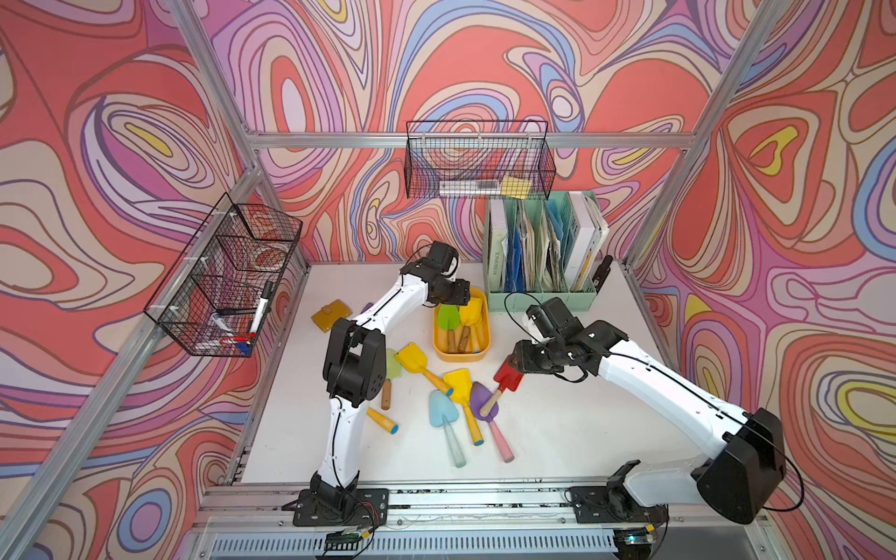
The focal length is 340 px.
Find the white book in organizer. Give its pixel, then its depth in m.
(588, 244), 0.985 m
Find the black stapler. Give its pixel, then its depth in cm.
(603, 270), 117.1 cm
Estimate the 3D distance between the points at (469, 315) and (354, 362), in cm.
53.0
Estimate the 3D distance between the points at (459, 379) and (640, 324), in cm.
60.3
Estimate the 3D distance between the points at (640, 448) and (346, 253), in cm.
109.8
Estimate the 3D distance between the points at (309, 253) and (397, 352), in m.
0.532
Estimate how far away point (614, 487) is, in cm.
67.3
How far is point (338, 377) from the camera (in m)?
0.576
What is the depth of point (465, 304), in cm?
88.6
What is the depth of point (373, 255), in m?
1.241
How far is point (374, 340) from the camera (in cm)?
55.2
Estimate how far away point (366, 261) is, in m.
1.257
